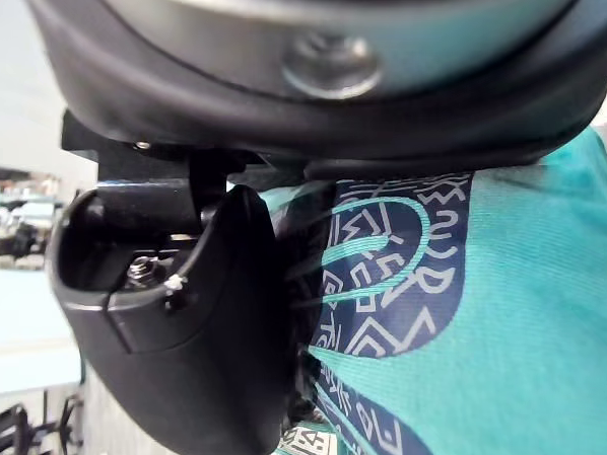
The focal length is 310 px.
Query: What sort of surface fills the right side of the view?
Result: Teal fabric with a dark patterned print
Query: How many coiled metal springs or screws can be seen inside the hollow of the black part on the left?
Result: One
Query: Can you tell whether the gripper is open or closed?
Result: No, the view is too close and partial to tell whether it is open or closed.
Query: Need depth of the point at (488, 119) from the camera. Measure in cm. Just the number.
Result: 5.3
